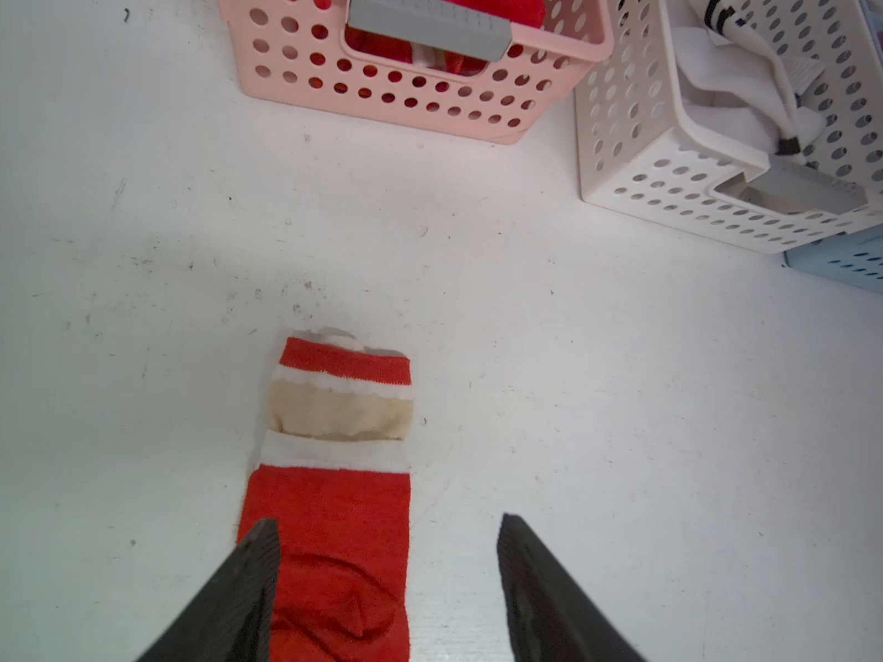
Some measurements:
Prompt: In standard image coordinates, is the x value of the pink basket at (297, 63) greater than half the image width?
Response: no

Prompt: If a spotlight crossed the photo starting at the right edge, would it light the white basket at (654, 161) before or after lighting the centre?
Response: before

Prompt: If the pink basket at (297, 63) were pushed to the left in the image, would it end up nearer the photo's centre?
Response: no

